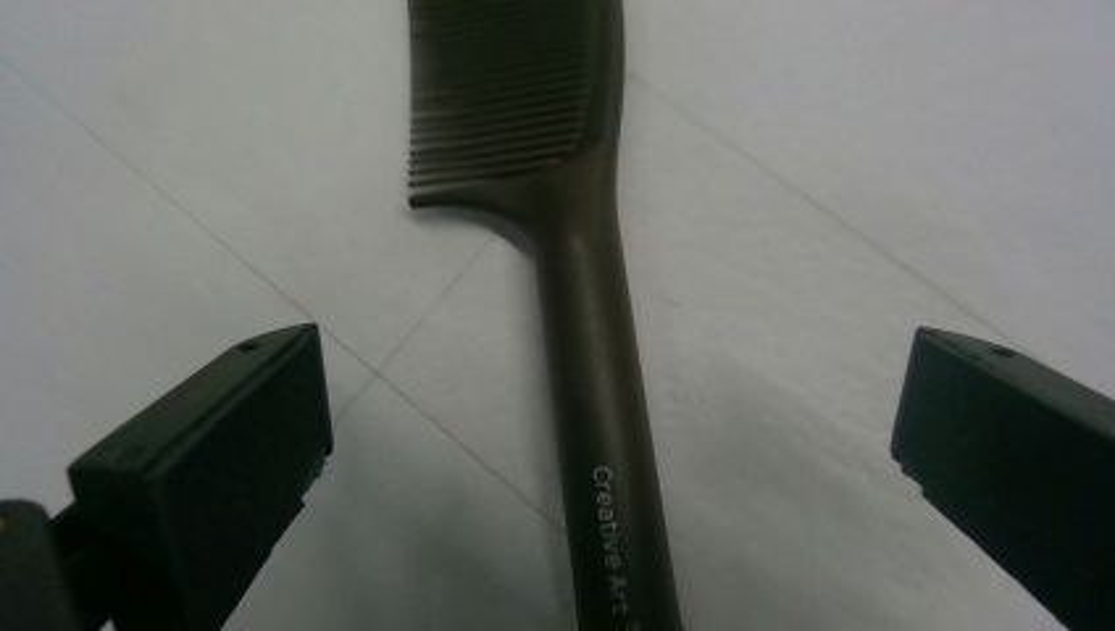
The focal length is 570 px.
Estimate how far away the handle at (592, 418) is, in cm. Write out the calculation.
Physical span ≈ 1.8 cm
Edges: (559, 423), (645, 412)
Apparent span = √((645 - 559)² + (423 - 412)²) = 87 px
Distance = focal length · physical span / apparent span = 570 · 1.8 / 87 = 11.8 cm
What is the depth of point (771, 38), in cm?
14.2
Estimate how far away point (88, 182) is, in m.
0.137
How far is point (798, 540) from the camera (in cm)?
12.1
